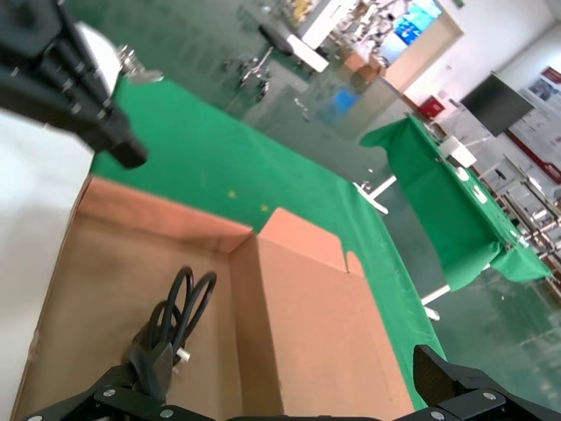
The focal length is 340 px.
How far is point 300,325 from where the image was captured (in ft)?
1.17

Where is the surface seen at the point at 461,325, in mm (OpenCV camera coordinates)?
(1169, 742, 2219)

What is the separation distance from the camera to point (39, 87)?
0.630 ft

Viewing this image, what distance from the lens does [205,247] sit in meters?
0.40

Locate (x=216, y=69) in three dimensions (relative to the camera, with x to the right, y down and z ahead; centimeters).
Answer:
(-51.8, -111.5, 268.3)

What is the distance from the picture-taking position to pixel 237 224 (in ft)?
1.26

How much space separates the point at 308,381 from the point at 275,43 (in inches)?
104.54

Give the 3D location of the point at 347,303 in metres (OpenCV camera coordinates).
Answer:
(0.085, 0.120, 0.447)

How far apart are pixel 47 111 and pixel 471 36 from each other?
7.10 metres

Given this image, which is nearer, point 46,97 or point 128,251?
point 46,97

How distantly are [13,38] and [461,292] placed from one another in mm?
2919

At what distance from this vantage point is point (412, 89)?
6.29 meters

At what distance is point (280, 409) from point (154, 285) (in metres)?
0.16

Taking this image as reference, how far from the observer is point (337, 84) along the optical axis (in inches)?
183.41

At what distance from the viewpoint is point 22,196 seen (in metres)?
0.30

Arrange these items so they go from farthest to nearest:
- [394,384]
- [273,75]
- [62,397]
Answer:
1. [273,75]
2. [394,384]
3. [62,397]

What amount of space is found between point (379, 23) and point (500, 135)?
9.091ft

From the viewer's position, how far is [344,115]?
12.977 ft

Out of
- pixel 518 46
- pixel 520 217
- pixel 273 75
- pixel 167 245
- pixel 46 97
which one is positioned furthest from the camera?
pixel 518 46

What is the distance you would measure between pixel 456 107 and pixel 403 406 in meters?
7.17

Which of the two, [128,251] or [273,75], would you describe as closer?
[128,251]

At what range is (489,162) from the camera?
18.623 feet

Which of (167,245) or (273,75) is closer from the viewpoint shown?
(167,245)
